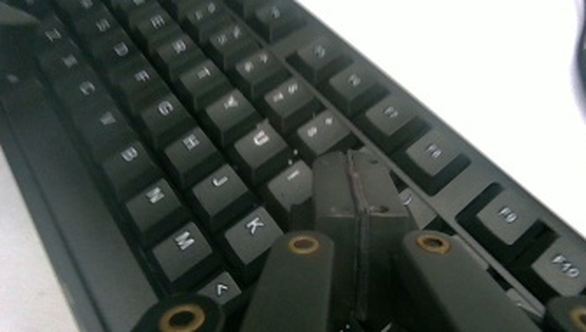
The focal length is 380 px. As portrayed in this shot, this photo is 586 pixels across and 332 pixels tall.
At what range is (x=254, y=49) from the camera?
0.150 m

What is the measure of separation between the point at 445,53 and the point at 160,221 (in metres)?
0.138

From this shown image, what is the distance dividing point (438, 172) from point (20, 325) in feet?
0.463

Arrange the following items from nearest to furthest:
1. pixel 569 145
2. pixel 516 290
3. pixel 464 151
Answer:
pixel 516 290
pixel 464 151
pixel 569 145

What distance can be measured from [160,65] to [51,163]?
53 mm

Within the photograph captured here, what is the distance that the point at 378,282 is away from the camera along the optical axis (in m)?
0.077

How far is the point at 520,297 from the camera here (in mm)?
99

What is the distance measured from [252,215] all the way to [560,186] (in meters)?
0.112

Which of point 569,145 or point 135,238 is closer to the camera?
point 135,238

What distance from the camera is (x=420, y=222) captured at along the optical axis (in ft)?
0.352

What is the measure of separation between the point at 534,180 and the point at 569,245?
4.0cm

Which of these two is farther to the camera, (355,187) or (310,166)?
(310,166)

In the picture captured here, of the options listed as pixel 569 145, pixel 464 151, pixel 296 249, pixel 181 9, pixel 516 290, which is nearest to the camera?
pixel 296 249

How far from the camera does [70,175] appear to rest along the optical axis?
0.131 m

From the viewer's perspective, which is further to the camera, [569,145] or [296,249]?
[569,145]

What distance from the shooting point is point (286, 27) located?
0.503 ft

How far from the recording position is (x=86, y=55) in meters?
0.160

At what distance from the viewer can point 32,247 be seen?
0.139 metres

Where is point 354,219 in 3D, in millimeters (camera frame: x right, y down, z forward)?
(12, 10, 74)

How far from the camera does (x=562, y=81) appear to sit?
15.6cm

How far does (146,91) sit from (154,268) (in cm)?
6.5

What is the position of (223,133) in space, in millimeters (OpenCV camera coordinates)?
(-23, -11, 130)

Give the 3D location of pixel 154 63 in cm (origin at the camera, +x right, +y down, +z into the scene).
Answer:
(-5.6, -4.2, 15.6)
